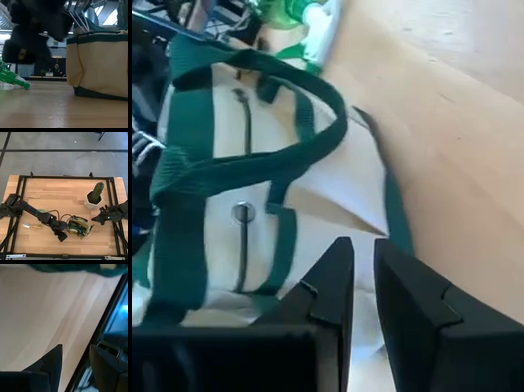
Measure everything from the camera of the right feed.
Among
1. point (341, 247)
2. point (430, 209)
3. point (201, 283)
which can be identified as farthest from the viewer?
point (430, 209)

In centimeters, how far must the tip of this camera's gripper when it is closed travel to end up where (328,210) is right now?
6.5

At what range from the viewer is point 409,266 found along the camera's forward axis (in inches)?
3.29

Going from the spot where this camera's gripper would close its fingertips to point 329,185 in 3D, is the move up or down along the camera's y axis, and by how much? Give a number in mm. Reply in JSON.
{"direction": "up", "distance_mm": 23}

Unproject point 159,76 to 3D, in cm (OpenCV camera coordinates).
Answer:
(-14.0, -9.9, 29.4)

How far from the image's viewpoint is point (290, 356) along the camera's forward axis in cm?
3.4

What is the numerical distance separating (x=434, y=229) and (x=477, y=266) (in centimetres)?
3.5

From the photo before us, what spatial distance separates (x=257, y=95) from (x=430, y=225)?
4.79 inches

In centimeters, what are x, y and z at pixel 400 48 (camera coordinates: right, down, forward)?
(5.7, -11.7, 27.7)

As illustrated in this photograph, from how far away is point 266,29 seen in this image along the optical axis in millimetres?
605

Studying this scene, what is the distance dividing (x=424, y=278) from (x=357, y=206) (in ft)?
0.35

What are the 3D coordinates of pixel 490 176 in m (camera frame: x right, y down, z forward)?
(0.085, -0.010, 0.182)

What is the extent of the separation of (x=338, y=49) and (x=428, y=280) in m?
0.33

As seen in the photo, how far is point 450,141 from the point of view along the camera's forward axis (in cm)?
21.1

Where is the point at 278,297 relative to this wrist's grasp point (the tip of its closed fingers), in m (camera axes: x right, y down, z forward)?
(-0.032, 0.024, 0.036)

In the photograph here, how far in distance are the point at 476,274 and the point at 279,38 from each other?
476mm

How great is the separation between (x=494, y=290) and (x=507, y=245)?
0.02m

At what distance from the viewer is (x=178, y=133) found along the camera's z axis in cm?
15.0

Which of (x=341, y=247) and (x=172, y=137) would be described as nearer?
(x=341, y=247)

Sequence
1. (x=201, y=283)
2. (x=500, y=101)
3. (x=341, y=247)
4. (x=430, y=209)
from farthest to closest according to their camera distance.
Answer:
(x=430, y=209), (x=500, y=101), (x=201, y=283), (x=341, y=247)

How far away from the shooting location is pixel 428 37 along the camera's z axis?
252mm

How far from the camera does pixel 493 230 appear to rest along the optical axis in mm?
174

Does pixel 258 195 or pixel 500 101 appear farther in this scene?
pixel 500 101

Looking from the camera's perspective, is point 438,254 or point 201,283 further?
point 438,254

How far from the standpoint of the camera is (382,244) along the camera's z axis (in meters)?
0.10

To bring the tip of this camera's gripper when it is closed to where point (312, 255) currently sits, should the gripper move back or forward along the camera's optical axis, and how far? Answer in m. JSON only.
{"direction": "forward", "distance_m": 0.048}

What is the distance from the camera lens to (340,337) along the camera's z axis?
6.4 cm
